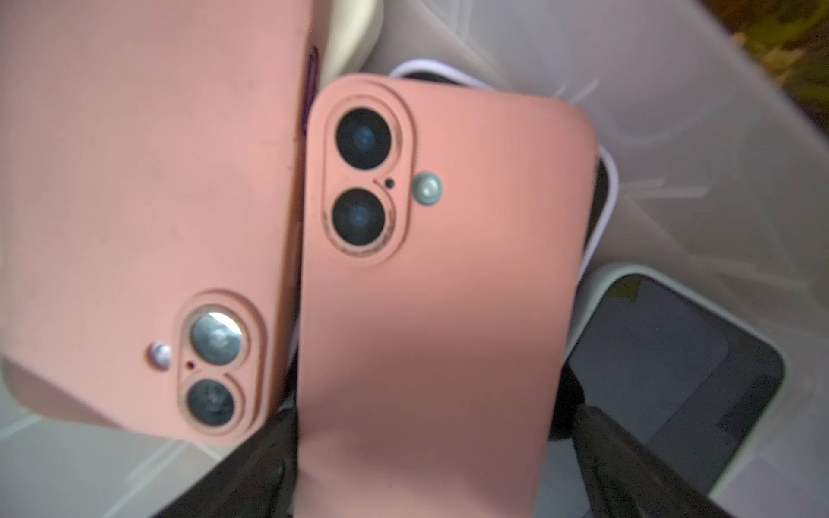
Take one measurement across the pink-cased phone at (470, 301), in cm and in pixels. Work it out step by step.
Physical size ≈ 7.1 cm
Opposite edges: (302, 295), (571, 305)
Size in the image = sqrt((571 - 302)^2 + (305 - 295)^2) = 269 px
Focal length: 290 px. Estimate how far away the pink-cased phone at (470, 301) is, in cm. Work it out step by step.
Distance = focal length * physical size / size in the image = 290 * 7.1 / 269 = 7.7 cm
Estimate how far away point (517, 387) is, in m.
0.08
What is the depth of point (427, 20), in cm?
9.5
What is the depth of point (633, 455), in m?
0.07
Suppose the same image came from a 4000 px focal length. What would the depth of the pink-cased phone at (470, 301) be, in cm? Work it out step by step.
Distance = focal length * physical size / size in the image = 4000 * 7.1 / 269 = 105.6 cm
